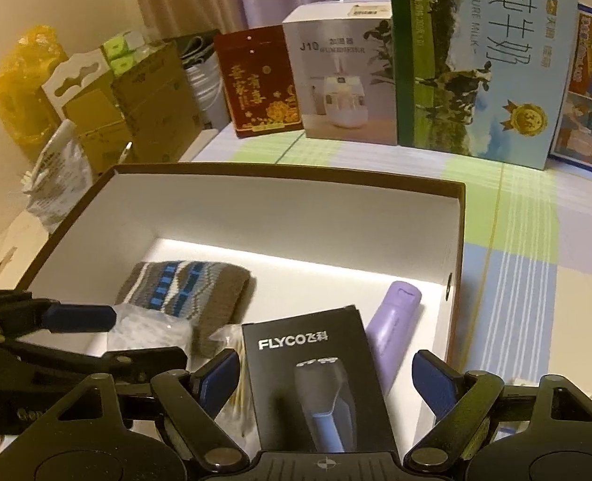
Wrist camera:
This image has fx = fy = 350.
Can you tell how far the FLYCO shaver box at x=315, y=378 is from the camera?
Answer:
7.8 in.
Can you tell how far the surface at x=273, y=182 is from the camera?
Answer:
10.7 in.
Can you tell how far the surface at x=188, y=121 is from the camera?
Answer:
46.6 in.
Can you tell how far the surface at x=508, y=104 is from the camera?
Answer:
12.9 in.
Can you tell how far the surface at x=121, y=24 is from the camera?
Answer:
51.4 in.
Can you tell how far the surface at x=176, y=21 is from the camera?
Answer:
52.5 in.
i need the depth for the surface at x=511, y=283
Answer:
10.9 in.
